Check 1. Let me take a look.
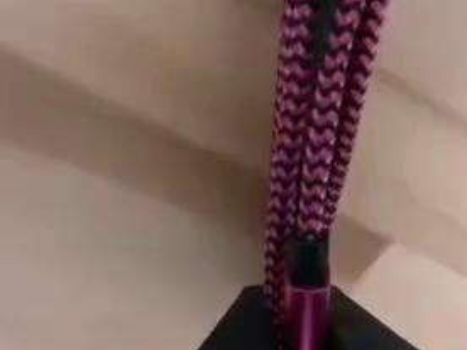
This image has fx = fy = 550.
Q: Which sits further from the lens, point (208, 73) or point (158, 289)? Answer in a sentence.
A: Point (158, 289) is further away.
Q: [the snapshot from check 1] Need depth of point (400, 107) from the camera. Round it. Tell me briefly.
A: Close to 4 inches.
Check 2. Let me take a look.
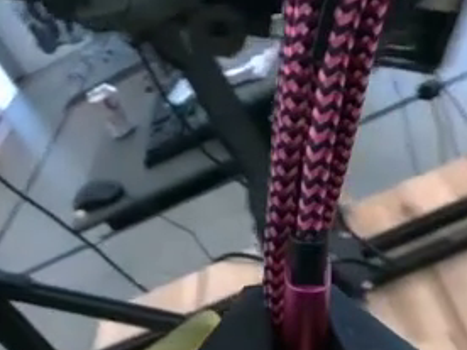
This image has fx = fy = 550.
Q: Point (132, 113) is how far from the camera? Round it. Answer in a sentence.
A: It's about 56 inches away.
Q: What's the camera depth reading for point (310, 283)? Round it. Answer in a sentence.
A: The camera is 3 inches from point (310, 283).
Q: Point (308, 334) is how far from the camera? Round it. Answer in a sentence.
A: It's roughly 3 inches from the lens.
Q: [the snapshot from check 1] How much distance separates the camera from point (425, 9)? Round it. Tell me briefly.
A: Somewhere near 4 inches.
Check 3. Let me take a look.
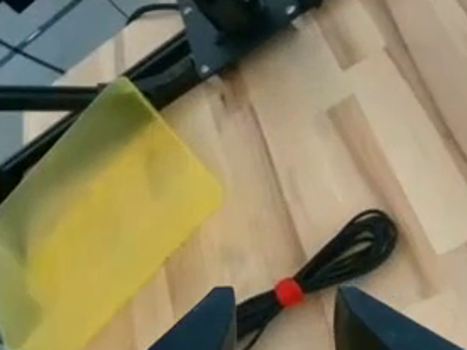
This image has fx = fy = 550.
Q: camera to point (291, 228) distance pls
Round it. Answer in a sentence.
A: Its depth is about 19 inches.
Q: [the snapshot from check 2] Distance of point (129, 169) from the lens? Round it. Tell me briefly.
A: 45 inches, roughly.
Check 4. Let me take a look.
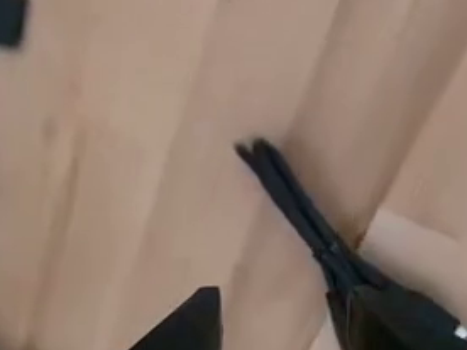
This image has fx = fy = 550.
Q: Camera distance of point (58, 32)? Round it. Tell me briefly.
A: Looks like 10 inches.
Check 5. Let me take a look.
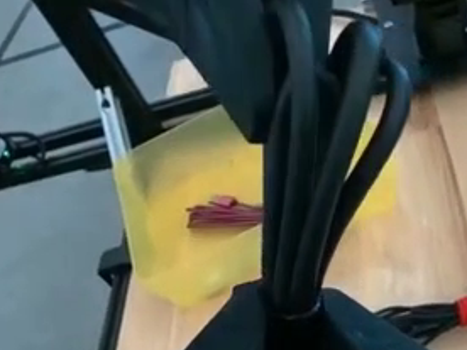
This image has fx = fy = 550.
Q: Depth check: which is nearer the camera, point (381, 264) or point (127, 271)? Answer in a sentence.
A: That's point (381, 264).
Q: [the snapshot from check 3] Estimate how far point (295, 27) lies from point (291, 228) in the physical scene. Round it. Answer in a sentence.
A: That's roughly 9 inches.
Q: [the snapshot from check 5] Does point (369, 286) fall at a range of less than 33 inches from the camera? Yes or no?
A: Yes.
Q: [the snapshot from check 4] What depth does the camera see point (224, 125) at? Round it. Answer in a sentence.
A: That's 9 inches.
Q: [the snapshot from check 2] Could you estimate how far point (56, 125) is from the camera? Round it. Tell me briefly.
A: About 207 inches.
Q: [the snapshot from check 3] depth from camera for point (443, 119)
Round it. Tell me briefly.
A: About 17 inches.
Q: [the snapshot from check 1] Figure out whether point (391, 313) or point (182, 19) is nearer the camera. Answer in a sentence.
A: Point (182, 19) is the nearer one.
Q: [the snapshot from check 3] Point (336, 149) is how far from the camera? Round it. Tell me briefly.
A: Roughly 19 inches.
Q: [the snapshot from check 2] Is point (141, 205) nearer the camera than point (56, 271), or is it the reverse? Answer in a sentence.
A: Point (141, 205) is nearer the lens.
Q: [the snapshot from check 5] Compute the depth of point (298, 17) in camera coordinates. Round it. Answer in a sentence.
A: It's roughly 4 inches from the lens.
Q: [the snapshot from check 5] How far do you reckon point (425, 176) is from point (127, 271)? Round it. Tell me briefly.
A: Somewhere around 13 inches.
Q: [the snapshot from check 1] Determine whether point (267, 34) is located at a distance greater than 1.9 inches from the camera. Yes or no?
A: Yes.
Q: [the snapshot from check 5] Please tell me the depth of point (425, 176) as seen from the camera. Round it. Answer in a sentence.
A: It's roughly 21 inches from the lens.
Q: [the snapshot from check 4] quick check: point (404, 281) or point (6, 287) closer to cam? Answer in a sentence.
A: That's point (404, 281).
